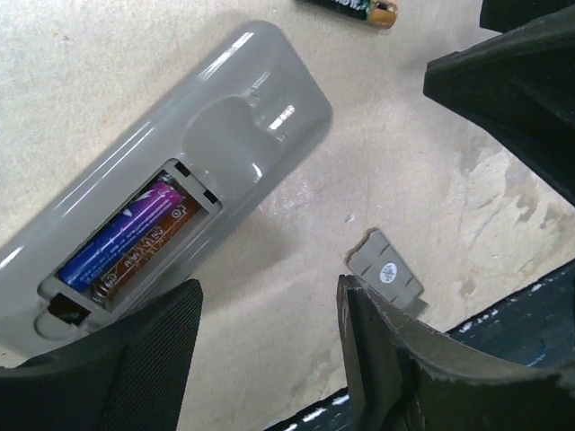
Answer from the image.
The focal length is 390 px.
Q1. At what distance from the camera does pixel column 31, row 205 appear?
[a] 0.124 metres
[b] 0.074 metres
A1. a

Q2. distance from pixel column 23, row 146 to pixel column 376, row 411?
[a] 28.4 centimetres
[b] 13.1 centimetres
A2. b

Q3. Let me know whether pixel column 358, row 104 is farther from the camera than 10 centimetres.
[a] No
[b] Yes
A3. b

